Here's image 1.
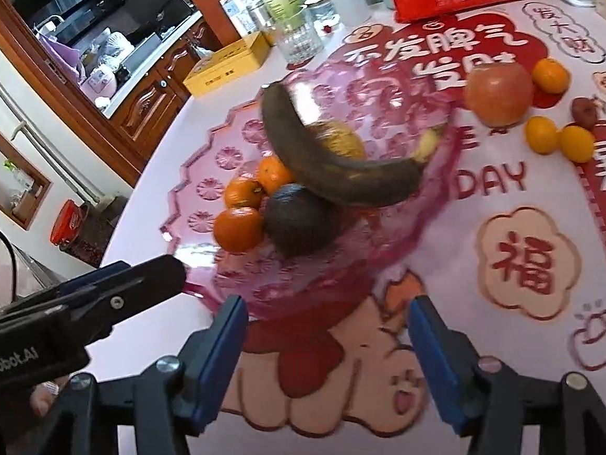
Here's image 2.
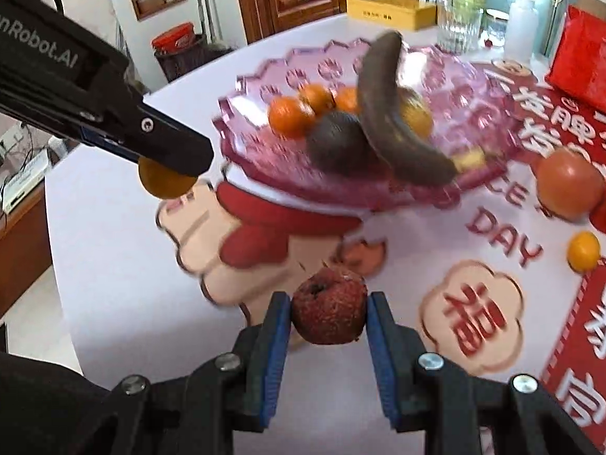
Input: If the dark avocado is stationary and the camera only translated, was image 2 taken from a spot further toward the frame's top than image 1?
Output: no
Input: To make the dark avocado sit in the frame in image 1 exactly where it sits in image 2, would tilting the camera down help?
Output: yes
